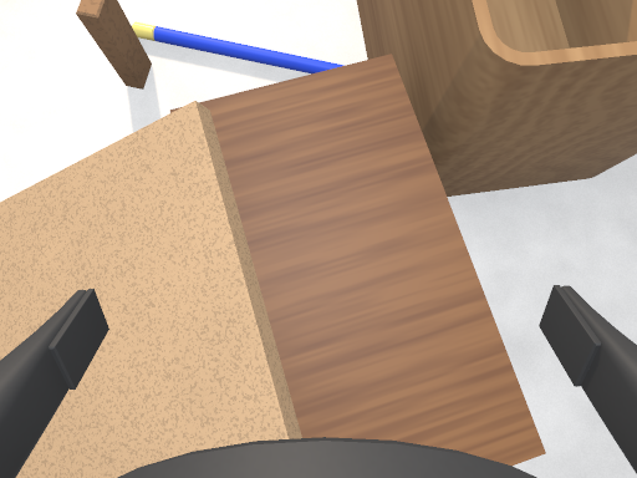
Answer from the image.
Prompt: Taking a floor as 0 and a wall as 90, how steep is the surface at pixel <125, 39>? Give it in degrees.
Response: 90

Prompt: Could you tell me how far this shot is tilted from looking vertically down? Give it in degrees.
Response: 13

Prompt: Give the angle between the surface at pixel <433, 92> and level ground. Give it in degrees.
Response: 90

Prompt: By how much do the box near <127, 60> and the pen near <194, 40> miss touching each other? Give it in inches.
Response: 0.5

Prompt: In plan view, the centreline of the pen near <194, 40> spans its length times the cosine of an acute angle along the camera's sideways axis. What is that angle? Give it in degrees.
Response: 12

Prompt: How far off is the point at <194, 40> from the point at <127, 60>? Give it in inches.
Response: 1.6

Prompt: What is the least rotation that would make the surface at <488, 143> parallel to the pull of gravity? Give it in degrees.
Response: 0

